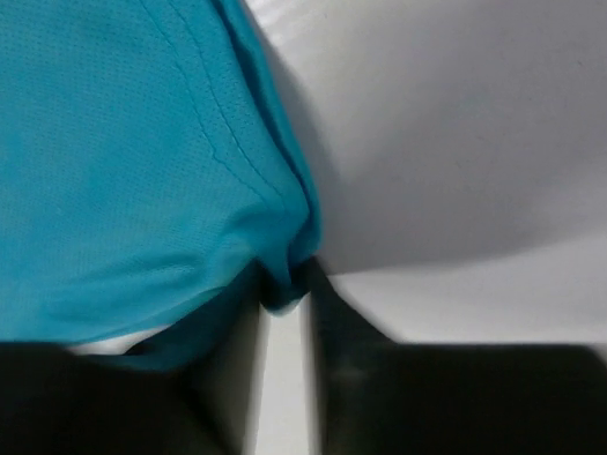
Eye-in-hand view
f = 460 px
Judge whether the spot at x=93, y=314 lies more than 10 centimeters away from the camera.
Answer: Yes.
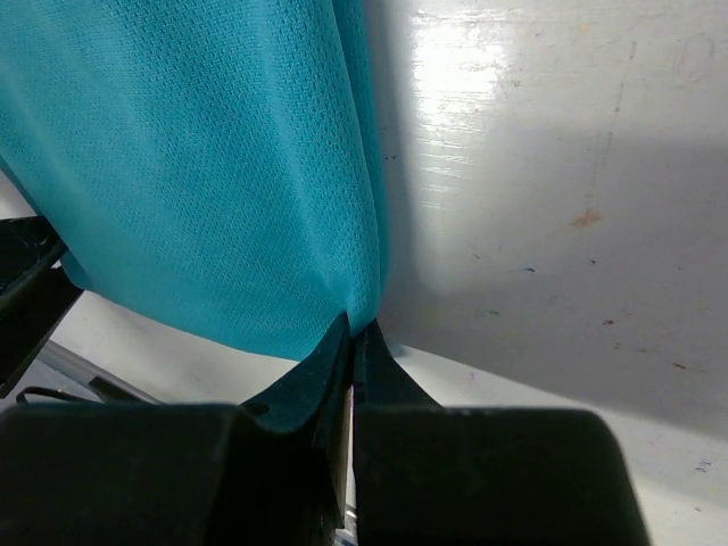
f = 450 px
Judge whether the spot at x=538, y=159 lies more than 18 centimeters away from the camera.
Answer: No.
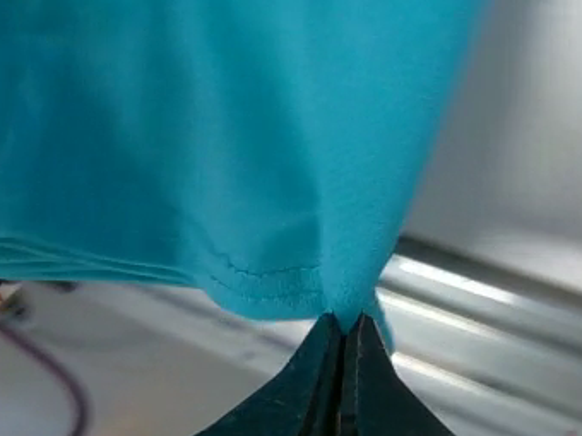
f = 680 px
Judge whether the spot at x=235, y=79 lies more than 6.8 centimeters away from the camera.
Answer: Yes.
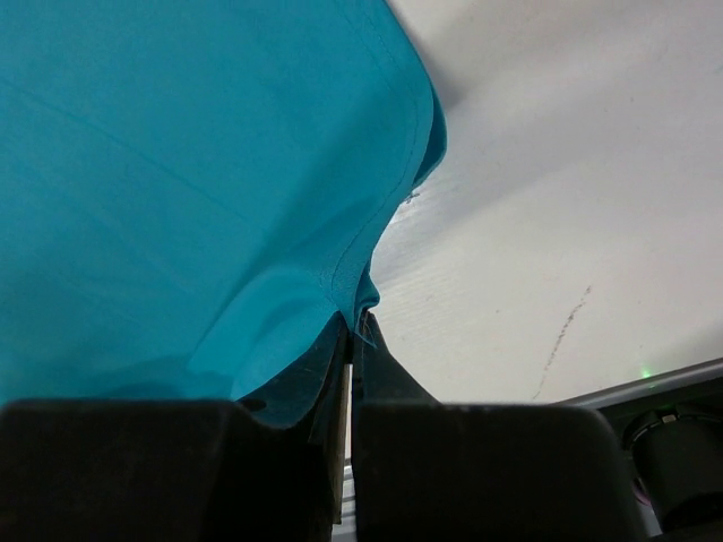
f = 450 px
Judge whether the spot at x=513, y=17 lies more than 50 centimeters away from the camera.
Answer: No.
